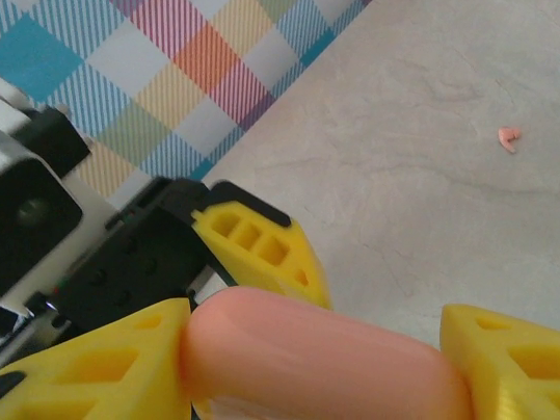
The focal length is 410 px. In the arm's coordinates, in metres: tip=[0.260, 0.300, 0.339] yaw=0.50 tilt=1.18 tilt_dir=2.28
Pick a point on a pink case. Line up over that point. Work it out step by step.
Pink case: at (321, 367)
Where the gripper would land: (322, 326)
Error right in the picture ≈ 0.008 m
Error up in the picture ≈ -0.014 m
Picture right, in the arm's axes = (cos(yaw), sin(yaw)) = (cos(0.50), sin(0.50)) = (0.878, 0.479)
Picture up, in the arm's axes = (-sin(yaw), cos(yaw)) = (-0.479, 0.878)
Move = error right × picture right + error up × picture up = 0.008 × (0.878, 0.479) + (-0.014) × (-0.479, 0.878) = (0.014, -0.008) m
Goal = tip + move = (0.260, 0.300) + (0.014, -0.008) = (0.274, 0.292) m
Distance to move = √(0.014² + (-0.008)²) = 0.016 m
Lined up before the move (within 0.02 m)? 0.016 < 0.02, so yes
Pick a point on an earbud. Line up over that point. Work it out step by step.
Earbud: at (509, 138)
Where the gripper would land: (322, 326)
Error right in the picture ≈ 0.080 m
Error up in the picture ≈ 0.282 m
Picture right, in the arm's axes = (cos(yaw), sin(yaw)) = (cos(0.50), sin(0.50)) = (0.878, 0.479)
Picture up, in the arm's axes = (-sin(yaw), cos(yaw)) = (-0.479, 0.878)
Move = error right × picture right + error up × picture up = 0.080 × (0.878, 0.479) + 0.282 × (-0.479, 0.878) = (-0.065, 0.286) m
Goal = tip + move = (0.260, 0.300) + (-0.065, 0.286) = (0.195, 0.586) m
Distance to move = √((-0.065)² + 0.286²) = 0.293 m
Lined up before the move (within 0.02 m)? 0.293 ≥ 0.02, so no
